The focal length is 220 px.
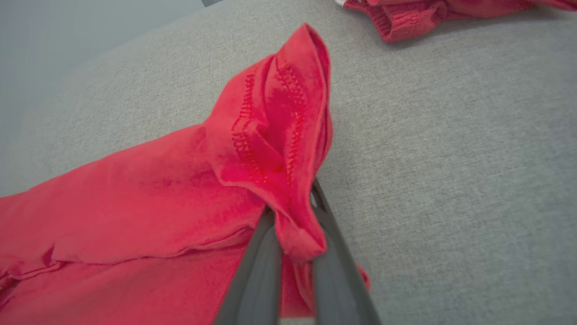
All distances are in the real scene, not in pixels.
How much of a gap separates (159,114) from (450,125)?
0.228 m

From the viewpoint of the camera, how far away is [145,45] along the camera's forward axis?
0.284 meters

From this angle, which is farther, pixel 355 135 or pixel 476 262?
pixel 355 135

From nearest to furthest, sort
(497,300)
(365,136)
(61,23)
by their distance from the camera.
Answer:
(497,300), (365,136), (61,23)

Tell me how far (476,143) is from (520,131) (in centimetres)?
2.6

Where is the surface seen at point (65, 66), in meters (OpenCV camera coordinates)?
(-0.628, -0.269, 0.596)

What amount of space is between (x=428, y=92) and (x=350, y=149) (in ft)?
0.215

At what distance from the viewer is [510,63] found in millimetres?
140

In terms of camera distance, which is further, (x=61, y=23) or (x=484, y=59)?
(x=61, y=23)

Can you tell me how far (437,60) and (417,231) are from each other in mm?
121

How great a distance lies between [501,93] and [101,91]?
376 mm

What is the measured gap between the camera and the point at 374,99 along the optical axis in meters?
0.152

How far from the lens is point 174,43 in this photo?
0.856 feet

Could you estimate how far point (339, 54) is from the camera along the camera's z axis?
0.177 meters

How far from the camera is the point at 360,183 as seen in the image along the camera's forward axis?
0.131 meters

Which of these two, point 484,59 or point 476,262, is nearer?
point 476,262

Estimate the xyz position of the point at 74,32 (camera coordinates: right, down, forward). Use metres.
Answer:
(-0.543, -0.327, 0.533)

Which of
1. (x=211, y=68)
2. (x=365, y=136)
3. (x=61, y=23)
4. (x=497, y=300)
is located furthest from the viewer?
(x=61, y=23)

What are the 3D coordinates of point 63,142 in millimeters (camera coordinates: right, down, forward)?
(-240, -20, 228)

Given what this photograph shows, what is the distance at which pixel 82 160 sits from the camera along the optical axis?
20.4 cm

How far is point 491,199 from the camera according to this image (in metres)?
0.112

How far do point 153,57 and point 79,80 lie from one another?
13.2 centimetres

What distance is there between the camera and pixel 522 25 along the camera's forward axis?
5.93 inches
